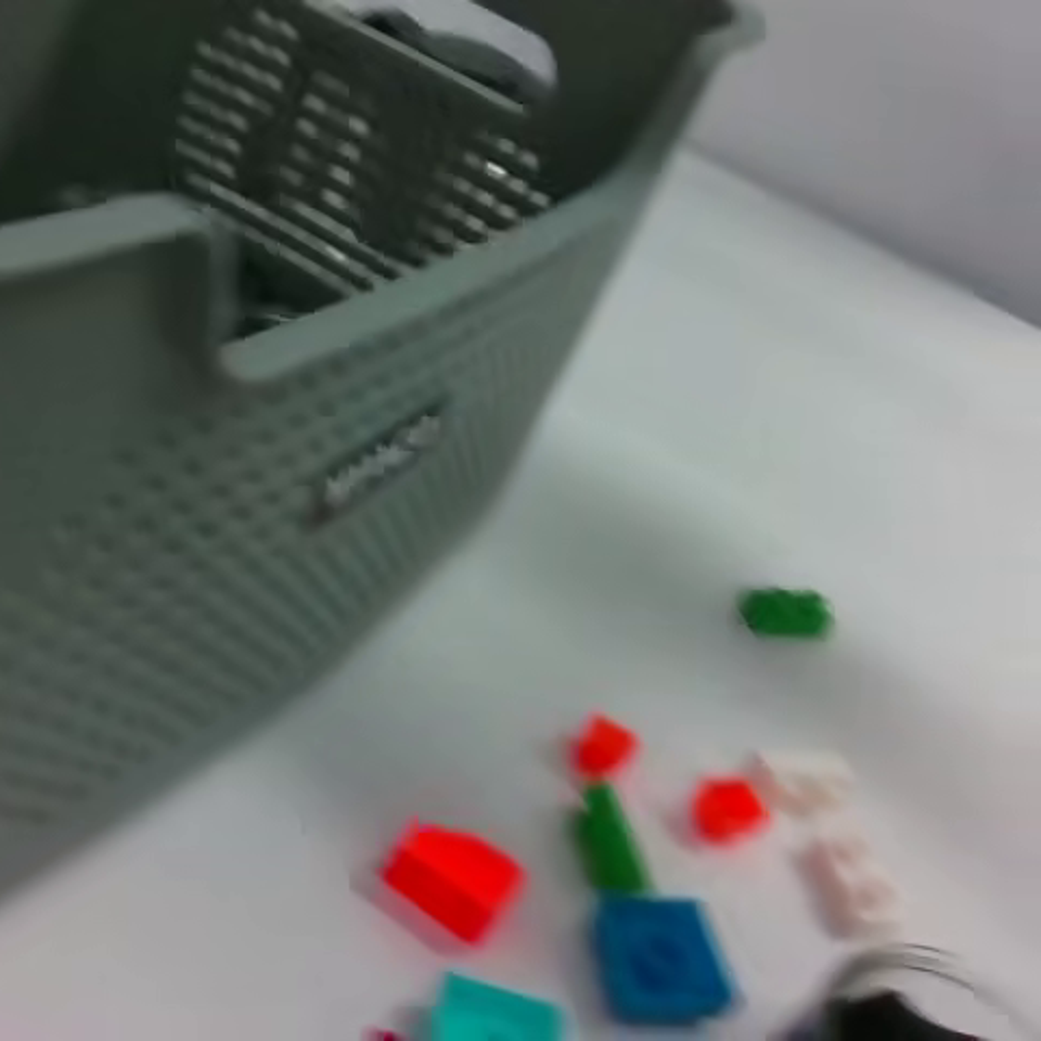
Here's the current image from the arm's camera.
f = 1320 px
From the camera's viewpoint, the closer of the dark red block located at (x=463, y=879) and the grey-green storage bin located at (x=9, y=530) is the grey-green storage bin.
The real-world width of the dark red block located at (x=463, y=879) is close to 3.1 cm.
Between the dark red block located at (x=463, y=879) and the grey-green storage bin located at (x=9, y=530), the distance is 17.8 cm.
